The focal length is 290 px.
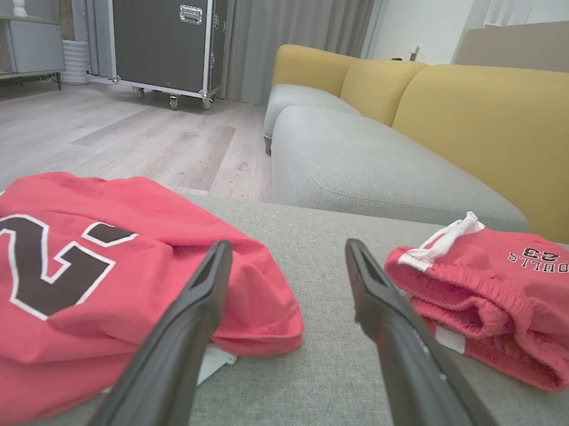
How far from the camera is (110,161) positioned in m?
1.292

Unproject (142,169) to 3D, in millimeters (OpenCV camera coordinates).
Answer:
(-620, -190, 1276)

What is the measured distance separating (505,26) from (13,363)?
1854mm

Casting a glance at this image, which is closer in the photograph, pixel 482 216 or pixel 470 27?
pixel 482 216

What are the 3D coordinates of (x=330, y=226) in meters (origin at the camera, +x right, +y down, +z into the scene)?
(0.056, 0.016, 0.349)

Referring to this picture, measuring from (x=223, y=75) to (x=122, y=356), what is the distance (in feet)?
11.547

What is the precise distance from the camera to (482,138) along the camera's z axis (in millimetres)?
907

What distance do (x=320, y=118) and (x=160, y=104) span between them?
1.857 metres

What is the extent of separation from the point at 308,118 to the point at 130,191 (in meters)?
0.989

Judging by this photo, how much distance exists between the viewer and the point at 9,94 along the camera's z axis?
196.6cm

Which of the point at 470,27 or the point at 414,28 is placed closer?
the point at 470,27

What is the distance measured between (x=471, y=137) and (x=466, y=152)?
52mm

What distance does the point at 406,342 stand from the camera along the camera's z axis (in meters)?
0.065

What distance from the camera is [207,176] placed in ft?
4.384

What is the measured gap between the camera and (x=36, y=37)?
1918 millimetres

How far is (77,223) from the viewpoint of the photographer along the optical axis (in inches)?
6.94

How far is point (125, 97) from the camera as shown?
96.77 inches

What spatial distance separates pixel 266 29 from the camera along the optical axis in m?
3.083

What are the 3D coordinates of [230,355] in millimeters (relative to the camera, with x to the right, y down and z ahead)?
(-31, 81, 160)

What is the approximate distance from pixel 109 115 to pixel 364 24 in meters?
2.734

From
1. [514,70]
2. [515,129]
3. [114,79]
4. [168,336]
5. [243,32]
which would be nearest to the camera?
[168,336]

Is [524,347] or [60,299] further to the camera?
[524,347]

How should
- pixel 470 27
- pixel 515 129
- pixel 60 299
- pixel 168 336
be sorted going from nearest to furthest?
1. pixel 168 336
2. pixel 60 299
3. pixel 515 129
4. pixel 470 27
